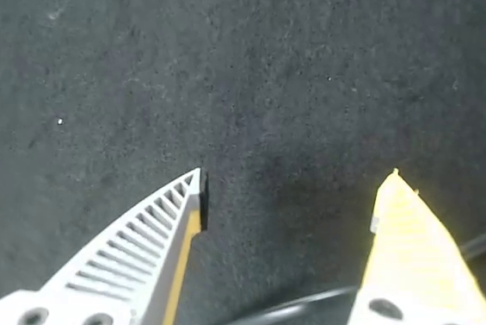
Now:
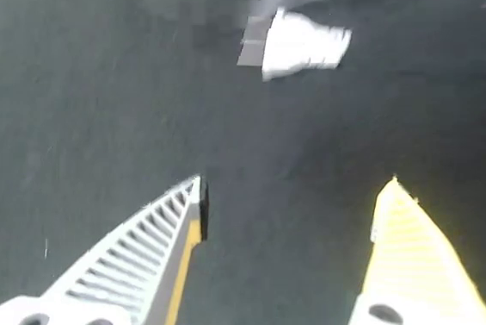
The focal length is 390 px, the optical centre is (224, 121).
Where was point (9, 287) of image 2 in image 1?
[19, 180]
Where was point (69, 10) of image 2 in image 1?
out of view
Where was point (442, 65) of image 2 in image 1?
out of view
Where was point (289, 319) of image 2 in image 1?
hidden
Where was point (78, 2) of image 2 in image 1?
out of view
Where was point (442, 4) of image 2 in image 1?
out of view
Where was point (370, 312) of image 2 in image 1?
on the gripper
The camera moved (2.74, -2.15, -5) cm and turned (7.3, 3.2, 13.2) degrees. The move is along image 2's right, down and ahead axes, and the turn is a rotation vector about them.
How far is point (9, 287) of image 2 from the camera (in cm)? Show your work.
In image 1: (19, 180)
Lens distortion: small
Corrected for the turn = (19, 180) rotated by (-7.3, -3.2, -13.2) degrees = (9, 286)
Shift in y = 286 - 287 = -1 px, too small to triangulate
Depth by eye ≈ 21.8 cm
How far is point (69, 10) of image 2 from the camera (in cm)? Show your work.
In image 1: out of view, so can't triangulate
Depth by eye ≈ 24.6 cm
